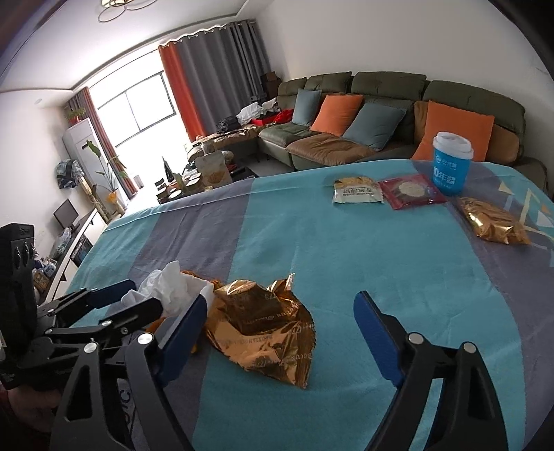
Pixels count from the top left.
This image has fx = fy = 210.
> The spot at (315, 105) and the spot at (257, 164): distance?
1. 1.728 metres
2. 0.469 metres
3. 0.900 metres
3
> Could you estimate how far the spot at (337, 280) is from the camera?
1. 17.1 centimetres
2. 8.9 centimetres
1
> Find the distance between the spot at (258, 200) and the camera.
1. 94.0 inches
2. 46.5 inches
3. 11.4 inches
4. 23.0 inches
3
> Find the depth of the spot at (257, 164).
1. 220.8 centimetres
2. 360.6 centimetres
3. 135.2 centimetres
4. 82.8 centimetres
1
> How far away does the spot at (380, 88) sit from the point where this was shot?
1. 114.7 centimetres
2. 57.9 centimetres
1
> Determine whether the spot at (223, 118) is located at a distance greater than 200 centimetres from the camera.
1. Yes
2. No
1
